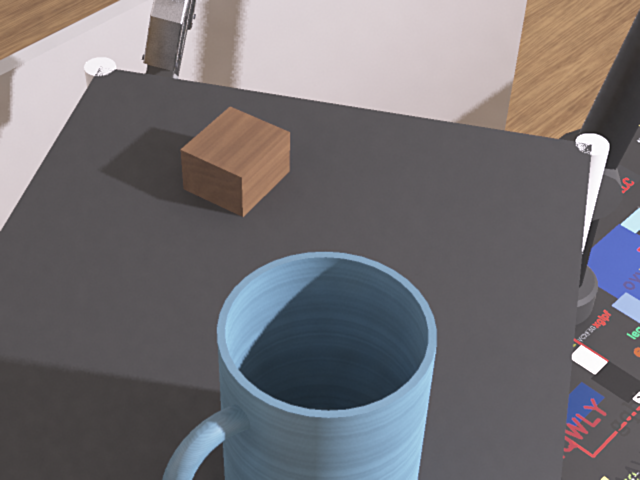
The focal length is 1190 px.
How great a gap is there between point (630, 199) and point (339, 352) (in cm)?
84.3

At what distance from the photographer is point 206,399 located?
0.537 m

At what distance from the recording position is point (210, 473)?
1.670ft

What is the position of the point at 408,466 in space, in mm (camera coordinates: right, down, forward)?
(34, 87, 458)

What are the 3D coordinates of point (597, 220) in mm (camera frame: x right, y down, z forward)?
(250, -18, 1073)

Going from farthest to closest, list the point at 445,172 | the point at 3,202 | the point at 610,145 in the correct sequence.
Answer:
1. the point at 3,202
2. the point at 610,145
3. the point at 445,172

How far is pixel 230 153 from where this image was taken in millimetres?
618

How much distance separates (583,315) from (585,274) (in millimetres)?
40

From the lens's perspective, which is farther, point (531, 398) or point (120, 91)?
point (120, 91)

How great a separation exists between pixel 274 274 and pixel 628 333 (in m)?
0.749

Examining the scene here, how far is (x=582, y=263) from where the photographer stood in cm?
110.3

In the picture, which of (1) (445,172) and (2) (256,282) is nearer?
(2) (256,282)

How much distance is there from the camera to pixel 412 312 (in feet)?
1.499

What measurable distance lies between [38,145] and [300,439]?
0.872 m

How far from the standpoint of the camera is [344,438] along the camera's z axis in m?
0.418

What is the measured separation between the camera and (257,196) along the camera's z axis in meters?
0.629

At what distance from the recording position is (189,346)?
1.836ft

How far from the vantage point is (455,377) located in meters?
0.550

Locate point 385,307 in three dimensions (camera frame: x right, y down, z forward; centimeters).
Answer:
(2.6, 2.7, 47.2)

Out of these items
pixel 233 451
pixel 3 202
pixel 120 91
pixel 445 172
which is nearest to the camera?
pixel 233 451

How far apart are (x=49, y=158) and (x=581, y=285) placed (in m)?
0.630

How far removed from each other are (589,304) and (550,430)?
62.0 cm

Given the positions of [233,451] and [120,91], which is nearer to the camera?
[233,451]
